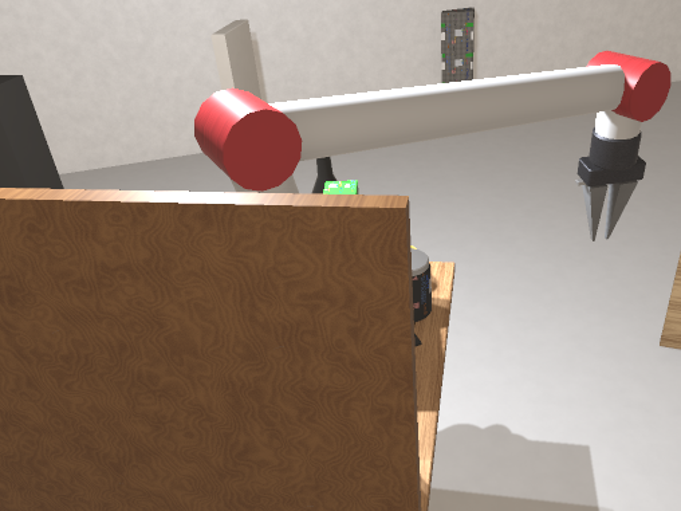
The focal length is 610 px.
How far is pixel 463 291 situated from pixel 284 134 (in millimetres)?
1969

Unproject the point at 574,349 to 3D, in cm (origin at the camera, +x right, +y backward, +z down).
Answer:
(82.4, -212.1, 33.1)

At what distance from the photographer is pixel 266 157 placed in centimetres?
60.3

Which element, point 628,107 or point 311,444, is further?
point 628,107

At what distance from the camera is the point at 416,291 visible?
1148mm

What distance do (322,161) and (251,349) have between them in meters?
0.720

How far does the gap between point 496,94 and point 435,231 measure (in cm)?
218.9

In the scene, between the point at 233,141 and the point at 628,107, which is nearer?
the point at 233,141

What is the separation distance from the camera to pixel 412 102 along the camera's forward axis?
681mm

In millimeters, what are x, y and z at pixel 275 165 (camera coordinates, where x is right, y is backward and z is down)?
(-65, -611, -90)

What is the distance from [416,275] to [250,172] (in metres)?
0.593

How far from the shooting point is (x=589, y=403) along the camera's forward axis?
190.9 cm

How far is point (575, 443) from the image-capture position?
1785 millimetres

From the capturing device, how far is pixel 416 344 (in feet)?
3.712

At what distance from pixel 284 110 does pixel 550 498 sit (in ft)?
4.731

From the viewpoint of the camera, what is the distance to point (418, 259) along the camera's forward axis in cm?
115.4

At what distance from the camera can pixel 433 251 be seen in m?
2.751

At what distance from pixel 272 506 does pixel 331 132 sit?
41.1cm

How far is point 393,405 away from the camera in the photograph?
0.553 meters

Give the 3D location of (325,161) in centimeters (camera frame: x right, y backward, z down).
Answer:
(-3.1, -121.9, -18.7)
